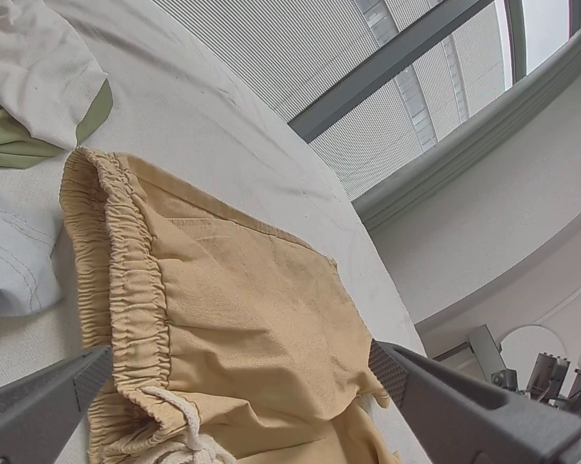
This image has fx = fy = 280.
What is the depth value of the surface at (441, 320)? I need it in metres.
Around 1.997 metres
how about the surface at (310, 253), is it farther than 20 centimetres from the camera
Yes
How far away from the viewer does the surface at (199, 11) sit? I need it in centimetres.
Around 83.8 centimetres
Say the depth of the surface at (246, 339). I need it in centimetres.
Around 15.8 centimetres
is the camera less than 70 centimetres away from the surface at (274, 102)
No
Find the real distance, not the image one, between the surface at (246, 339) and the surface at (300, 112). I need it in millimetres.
Around 1444 millimetres
